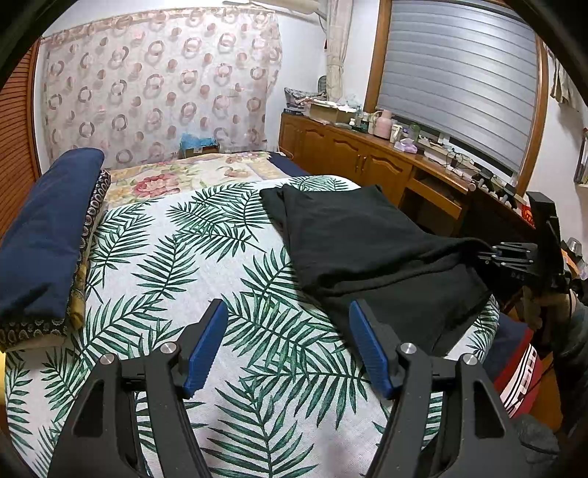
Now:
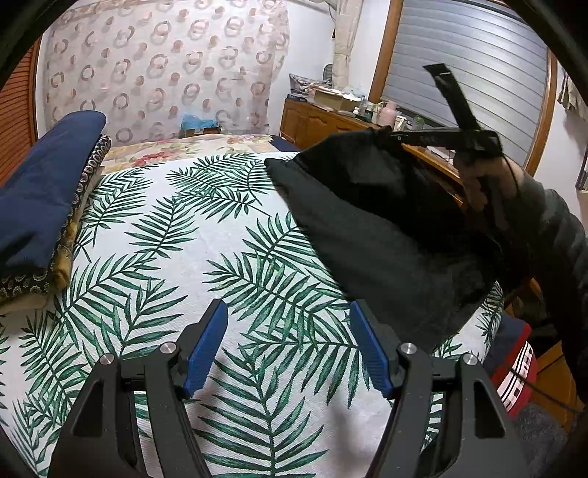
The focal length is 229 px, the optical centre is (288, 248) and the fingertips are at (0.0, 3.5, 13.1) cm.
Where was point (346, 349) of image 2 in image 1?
[334, 378]
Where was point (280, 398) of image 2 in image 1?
[276, 421]
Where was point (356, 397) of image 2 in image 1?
[343, 420]
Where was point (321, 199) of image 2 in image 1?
[313, 230]
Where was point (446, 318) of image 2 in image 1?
[434, 341]
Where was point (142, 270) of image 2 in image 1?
[151, 311]
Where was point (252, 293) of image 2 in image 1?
[250, 330]
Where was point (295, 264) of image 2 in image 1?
[289, 301]
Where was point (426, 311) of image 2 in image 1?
[418, 333]
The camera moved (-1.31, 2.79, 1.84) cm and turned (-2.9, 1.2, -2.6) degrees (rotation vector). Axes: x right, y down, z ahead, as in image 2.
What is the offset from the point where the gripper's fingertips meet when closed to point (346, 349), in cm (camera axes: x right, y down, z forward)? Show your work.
Match in image 1: (334, 378)
Lens distortion: too large to triangulate
Estimated depth ≈ 16.5 cm
Right of the camera ≈ 4.6 cm
Down from the camera ≈ 8.1 cm
From the fingertips = (right, down, depth) - fingertips = (4.6, 8.1, 16.5) - (0.0, 3.5, 13.1) = (4.6, 4.6, 3.4) cm
Between the fingers? no
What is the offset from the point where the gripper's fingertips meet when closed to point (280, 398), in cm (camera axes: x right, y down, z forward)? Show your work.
Match in image 1: (276, 421)
Lens distortion: too large to triangulate
Estimated depth ≈ 12.9 cm
Right of the camera ≈ -0.5 cm
Down from the camera ≈ 10.0 cm
From the fingertips = (right, down, depth) - fingertips = (-0.5, 10.0, 12.9) - (0.0, 3.5, 13.1) = (-0.5, 6.5, -0.2) cm
Between the fingers? no
